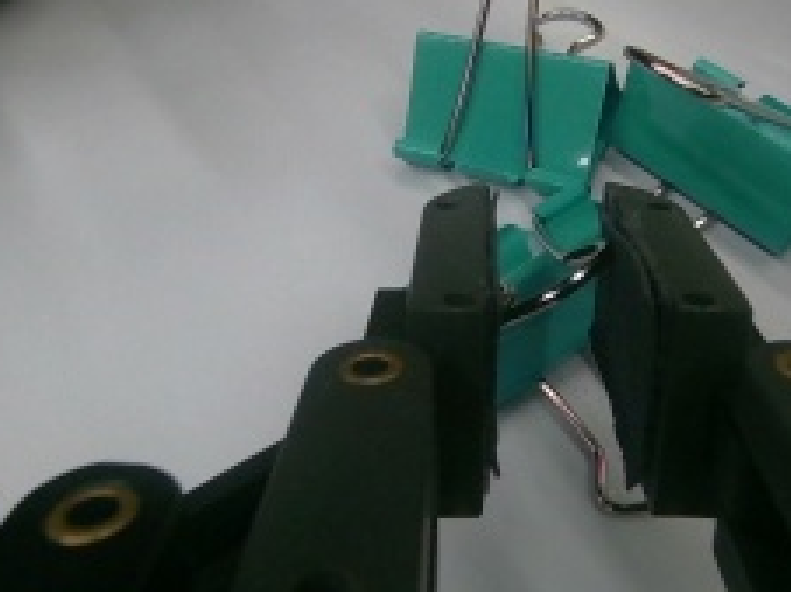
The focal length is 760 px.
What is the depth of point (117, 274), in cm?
16.1
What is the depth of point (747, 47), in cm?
16.9
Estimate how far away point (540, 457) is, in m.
0.124
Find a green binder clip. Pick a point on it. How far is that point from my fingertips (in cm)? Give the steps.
Where the fingertips would meet: pixel (545, 275), depth ≈ 11.2 cm
Green binder clip: pixel (736, 152), depth ≈ 13.2 cm
Forward = object depth - fingertip depth = 13.2 - 11.2 = 2.0 cm
Right of the fingertips ≈ 3.5 cm
Down from the fingertips ≈ -2.0 cm
Distance = √(forward² + right² + down²) = √(2.0² + 3.5² + (-2.0)²) = 4.5 cm
